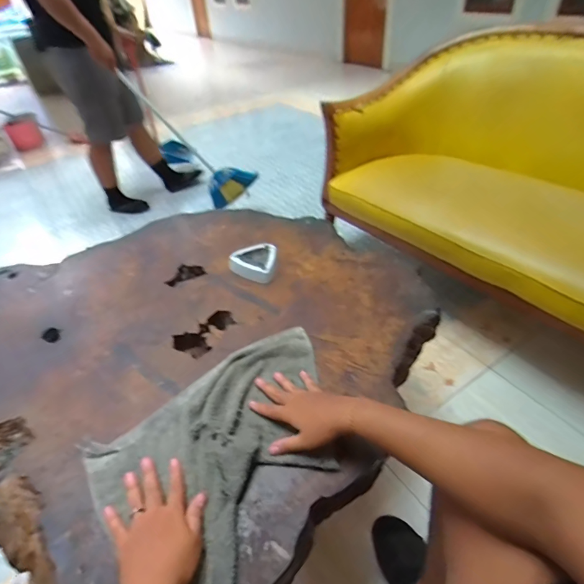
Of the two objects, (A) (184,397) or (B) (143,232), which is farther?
(B) (143,232)

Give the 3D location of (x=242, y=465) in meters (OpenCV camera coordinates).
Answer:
(-0.070, 0.247, 0.547)

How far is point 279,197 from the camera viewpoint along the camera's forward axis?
237.4cm

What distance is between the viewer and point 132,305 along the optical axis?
850 mm

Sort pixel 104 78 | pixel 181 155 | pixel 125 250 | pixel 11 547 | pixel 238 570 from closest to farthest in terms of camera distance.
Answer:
1. pixel 238 570
2. pixel 11 547
3. pixel 125 250
4. pixel 104 78
5. pixel 181 155

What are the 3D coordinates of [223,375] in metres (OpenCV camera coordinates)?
(-0.121, 0.148, 0.682)

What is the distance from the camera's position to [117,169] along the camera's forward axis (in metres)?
2.24

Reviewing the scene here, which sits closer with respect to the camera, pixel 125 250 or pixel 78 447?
pixel 78 447

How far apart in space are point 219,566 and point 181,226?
0.86 metres

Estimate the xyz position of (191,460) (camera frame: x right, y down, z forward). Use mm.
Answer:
(-151, 251, 575)

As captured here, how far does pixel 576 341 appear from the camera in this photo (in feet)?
3.40

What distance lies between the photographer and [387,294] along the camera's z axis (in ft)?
2.79

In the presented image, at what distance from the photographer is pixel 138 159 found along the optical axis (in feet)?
7.45

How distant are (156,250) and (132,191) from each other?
152.6 centimetres

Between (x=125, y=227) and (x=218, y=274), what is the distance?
146.4 centimetres

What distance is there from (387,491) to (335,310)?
486mm

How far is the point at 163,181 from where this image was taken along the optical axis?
2.38 meters

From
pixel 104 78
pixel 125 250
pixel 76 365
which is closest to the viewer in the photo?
pixel 76 365

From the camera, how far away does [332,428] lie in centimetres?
53.8

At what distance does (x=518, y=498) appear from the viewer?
40.1 centimetres

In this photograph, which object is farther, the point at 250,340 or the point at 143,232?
the point at 143,232

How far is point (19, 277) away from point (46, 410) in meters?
0.46

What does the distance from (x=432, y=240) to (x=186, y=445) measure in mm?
993
